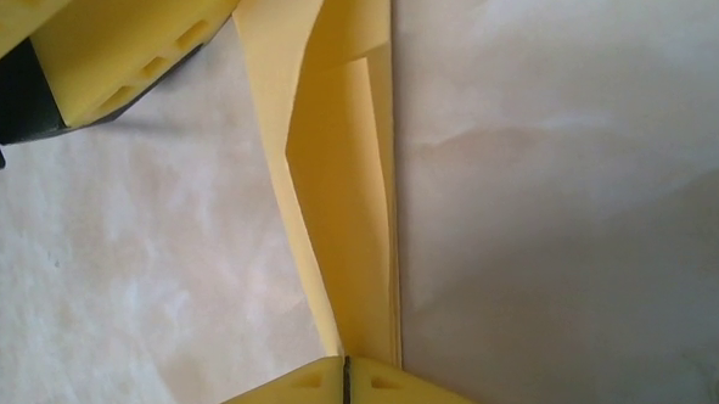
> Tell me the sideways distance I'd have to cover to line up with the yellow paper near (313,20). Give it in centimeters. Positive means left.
+0.7
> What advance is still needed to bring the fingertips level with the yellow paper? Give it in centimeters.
2.9
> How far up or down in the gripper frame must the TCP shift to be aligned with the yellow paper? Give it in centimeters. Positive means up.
+6.4
